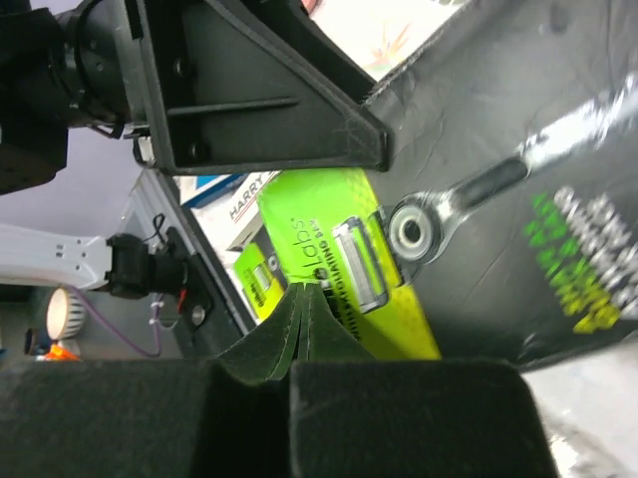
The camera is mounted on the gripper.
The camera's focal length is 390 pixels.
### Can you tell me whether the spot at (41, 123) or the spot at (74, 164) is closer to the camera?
The spot at (41, 123).

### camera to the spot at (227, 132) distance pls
148mm.

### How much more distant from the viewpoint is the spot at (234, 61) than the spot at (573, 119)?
41mm.

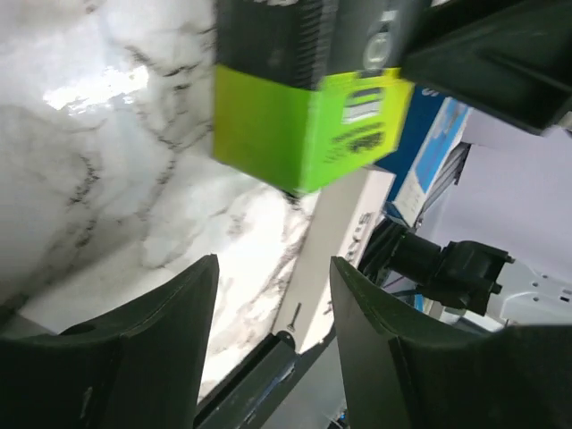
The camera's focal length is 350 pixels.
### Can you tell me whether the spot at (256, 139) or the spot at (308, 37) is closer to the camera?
The spot at (308, 37).

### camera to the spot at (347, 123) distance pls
152mm.

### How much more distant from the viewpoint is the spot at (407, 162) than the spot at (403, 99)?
132mm.

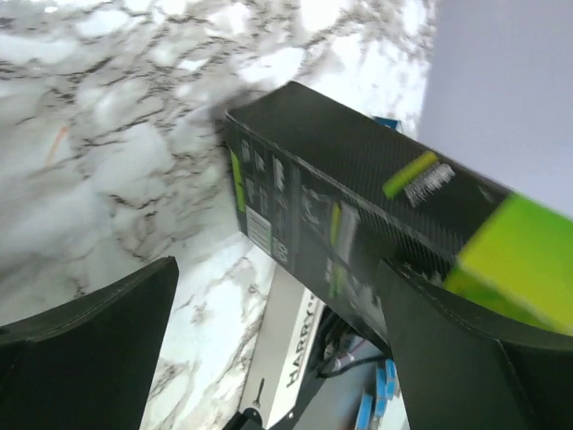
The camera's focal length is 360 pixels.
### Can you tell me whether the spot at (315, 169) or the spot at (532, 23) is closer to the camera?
The spot at (315, 169).

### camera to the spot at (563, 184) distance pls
602mm.

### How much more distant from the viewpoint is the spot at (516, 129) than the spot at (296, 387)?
256mm.

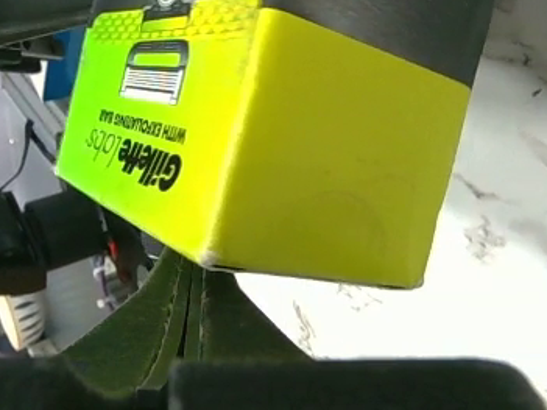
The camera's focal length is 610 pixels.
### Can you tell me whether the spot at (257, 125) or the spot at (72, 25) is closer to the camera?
The spot at (257, 125).

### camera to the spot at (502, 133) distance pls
204mm.

